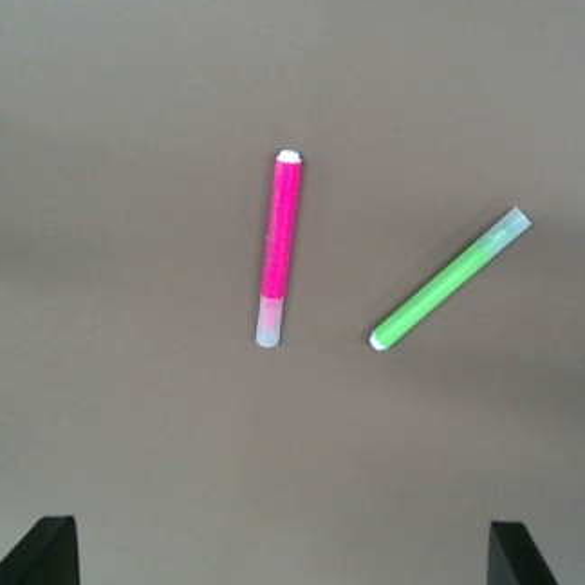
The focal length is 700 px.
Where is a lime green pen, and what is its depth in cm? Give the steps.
Pixel: (470, 262)
Endpoints: (372, 346), (524, 215)
Apparent size = √((524 − 372)² + (346 − 215)²) = 201 px
True size ≈ 13.2 cm
Distance = focal length × true size ÷ apparent size = 700 × 13.2 ÷ 201 = 46.0 cm
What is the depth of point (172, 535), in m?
0.543
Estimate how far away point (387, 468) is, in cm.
51.9
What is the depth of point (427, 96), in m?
0.432
